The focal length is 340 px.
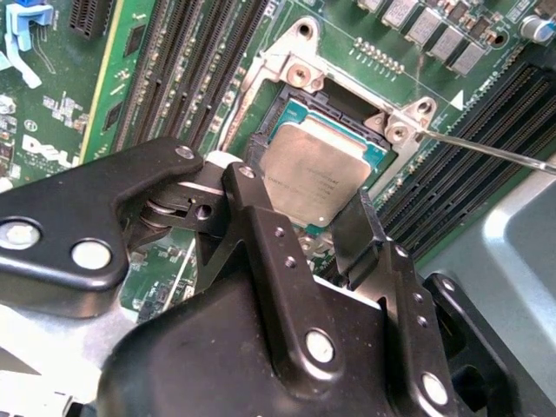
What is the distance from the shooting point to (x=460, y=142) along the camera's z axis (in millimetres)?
118

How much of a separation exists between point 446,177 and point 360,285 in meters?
0.072

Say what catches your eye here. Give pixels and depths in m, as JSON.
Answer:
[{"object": "cpu", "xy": [314, 169], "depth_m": 0.141}]

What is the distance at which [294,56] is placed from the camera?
123 millimetres

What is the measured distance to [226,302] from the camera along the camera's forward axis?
0.221 feet

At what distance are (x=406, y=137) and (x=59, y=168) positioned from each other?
0.153 meters

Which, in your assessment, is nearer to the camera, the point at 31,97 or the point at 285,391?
the point at 285,391

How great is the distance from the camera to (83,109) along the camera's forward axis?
0.460 feet

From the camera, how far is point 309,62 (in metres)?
0.123

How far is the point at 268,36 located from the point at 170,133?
0.055 metres

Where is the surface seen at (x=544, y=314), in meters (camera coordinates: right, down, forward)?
(0.101, 0.041, 0.129)

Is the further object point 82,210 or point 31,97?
point 31,97

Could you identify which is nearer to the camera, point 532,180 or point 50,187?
point 50,187

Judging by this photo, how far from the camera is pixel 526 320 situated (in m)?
0.133

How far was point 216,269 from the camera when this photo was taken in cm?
9.9

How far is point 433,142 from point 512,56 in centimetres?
4.0

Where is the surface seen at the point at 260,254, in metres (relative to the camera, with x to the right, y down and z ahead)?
(-0.004, 0.011, 0.077)

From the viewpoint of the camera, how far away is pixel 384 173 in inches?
6.05
